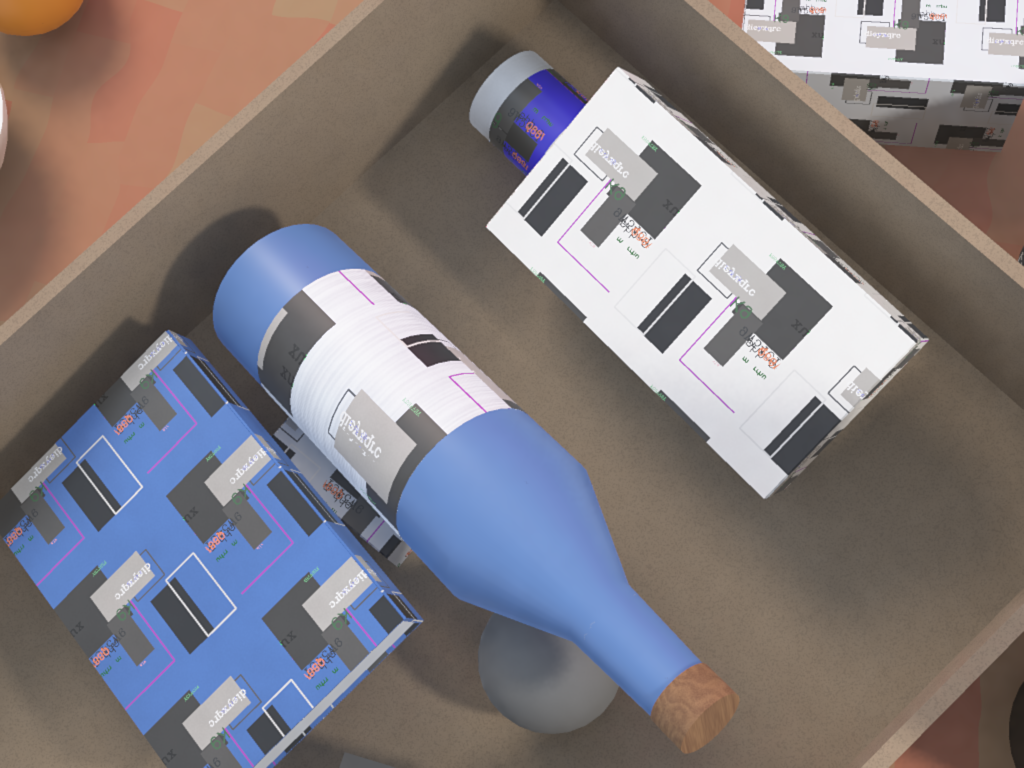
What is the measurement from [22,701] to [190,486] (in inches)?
6.28

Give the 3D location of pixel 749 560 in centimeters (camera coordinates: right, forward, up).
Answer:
(11.4, 71.7, -8.5)

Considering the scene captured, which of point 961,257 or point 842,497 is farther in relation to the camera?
point 842,497

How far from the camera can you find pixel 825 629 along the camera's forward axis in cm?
70.3

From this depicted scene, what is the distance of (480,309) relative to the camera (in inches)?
30.32

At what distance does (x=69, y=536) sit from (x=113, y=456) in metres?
0.042

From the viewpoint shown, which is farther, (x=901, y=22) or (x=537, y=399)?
(x=537, y=399)

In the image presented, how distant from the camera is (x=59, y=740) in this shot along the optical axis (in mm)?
737

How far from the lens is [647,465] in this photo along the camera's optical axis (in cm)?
73.6

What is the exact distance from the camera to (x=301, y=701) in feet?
2.122

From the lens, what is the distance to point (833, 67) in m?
0.705

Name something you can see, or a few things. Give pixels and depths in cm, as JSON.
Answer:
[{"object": "ball", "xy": [540, 678], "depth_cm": 65.1}, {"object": "box", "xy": [704, 283], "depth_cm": 67.0}]

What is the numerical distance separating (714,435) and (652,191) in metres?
0.114

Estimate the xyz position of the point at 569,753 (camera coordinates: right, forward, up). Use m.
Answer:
(0.027, 0.703, -0.174)

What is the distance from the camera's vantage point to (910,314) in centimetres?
74.0

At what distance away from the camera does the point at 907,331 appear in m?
0.637

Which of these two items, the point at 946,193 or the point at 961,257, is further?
the point at 946,193

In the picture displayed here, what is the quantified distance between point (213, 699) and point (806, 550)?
284 millimetres
